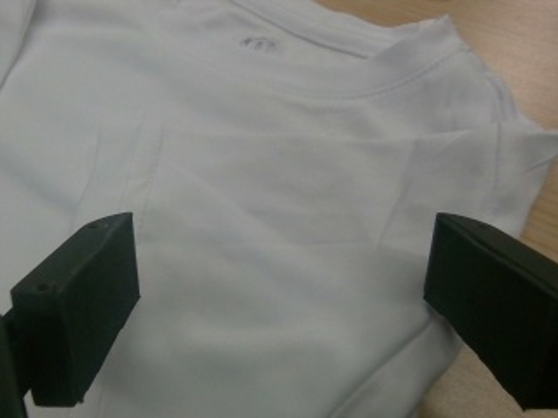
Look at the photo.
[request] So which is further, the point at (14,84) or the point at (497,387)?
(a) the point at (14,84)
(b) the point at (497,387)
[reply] (a)
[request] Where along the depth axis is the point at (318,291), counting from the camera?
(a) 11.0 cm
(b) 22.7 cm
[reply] (a)
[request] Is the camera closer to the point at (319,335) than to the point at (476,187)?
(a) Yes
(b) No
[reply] (a)
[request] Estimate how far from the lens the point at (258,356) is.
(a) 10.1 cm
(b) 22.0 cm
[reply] (a)
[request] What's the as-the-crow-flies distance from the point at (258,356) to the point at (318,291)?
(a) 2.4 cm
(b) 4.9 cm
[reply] (a)
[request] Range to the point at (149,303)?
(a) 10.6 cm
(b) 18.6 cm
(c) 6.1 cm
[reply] (a)
